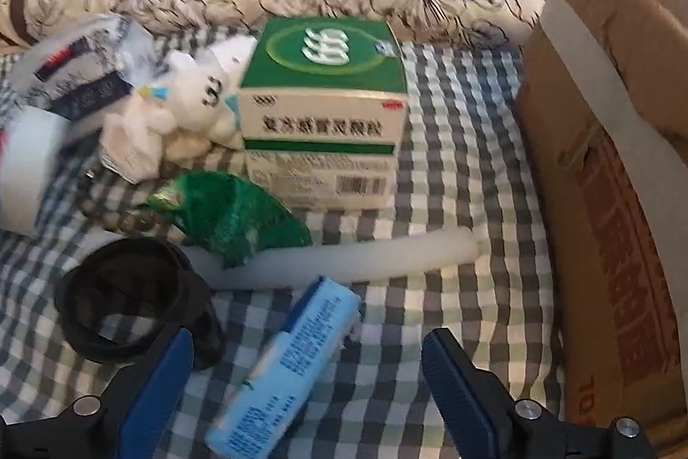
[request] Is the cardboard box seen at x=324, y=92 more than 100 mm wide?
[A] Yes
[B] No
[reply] [B]
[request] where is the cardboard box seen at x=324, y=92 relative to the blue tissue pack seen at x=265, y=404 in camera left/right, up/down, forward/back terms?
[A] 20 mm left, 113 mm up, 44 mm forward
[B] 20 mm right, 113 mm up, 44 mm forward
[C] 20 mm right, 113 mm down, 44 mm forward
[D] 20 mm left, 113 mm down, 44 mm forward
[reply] [B]
